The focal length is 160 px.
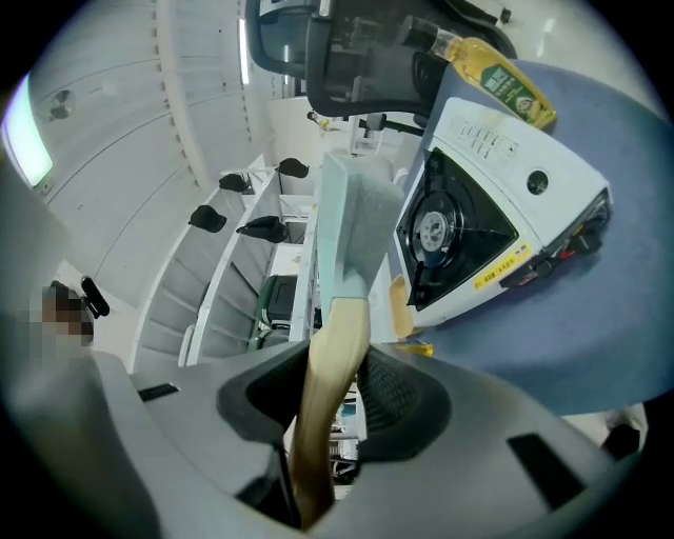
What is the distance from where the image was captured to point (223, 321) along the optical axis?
717 mm

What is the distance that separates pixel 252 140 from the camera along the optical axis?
2736 mm

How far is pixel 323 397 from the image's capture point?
71mm

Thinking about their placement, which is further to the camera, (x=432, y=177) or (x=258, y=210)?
(x=258, y=210)

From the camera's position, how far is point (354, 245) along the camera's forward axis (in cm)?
9.1

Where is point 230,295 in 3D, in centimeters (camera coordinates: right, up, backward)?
(-60.4, -15.7, -78.3)

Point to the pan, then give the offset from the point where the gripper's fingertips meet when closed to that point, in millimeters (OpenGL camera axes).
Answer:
(354, 225), offset (16, 76, 21)

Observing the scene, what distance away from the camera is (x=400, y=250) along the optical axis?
0.364 m

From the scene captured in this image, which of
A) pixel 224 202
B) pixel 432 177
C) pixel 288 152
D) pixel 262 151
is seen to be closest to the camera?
pixel 432 177

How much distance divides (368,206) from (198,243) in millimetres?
1352

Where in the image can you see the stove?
(496, 221)

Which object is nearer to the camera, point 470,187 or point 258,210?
point 470,187

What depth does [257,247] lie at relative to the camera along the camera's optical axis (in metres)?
1.118

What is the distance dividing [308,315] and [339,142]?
4.699 metres

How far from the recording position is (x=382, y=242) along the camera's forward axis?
92 millimetres

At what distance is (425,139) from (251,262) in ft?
3.740

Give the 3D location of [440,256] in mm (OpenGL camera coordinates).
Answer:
(157, 17, -220)

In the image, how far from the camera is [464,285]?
168 millimetres
